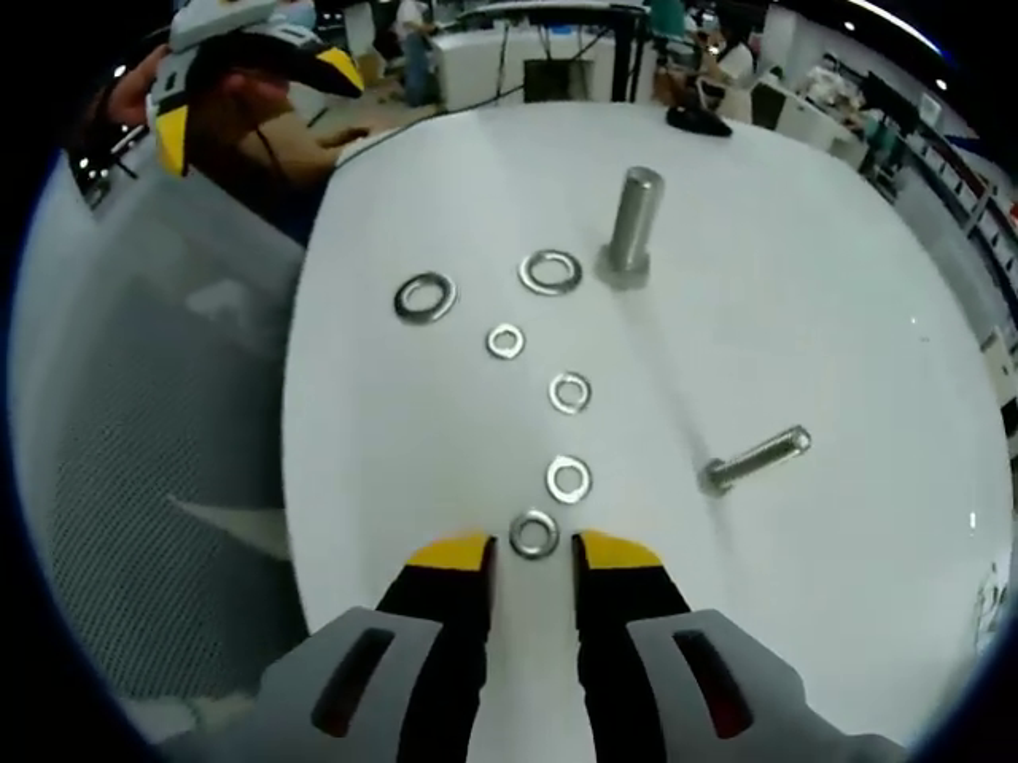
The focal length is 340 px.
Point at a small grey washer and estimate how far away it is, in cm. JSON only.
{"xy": [546, 255], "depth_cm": 19.1}
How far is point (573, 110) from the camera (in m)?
0.325
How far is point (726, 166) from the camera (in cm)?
26.6
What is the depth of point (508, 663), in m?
0.101
